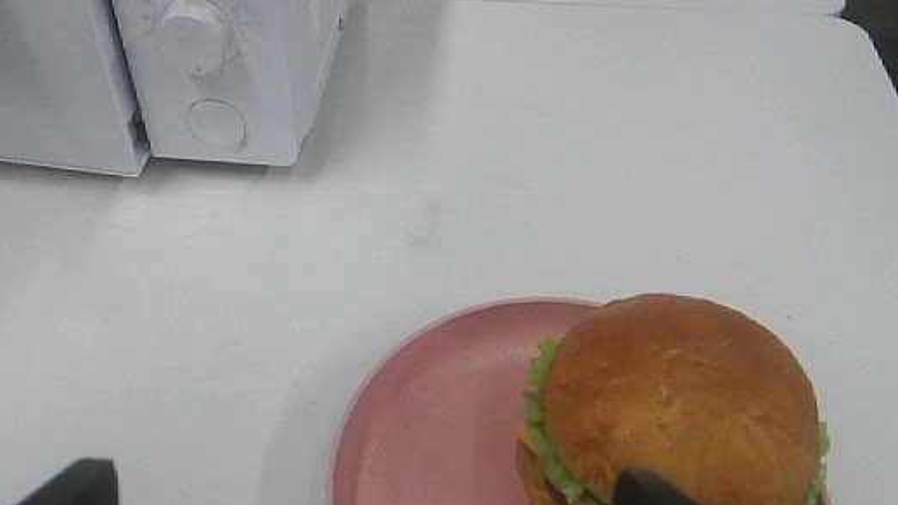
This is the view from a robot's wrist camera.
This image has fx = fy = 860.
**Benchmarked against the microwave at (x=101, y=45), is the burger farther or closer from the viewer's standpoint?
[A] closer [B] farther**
A

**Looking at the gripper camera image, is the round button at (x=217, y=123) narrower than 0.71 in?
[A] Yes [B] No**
B

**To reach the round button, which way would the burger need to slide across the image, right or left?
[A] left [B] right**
A

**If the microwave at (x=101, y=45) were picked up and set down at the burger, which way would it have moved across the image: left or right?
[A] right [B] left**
A

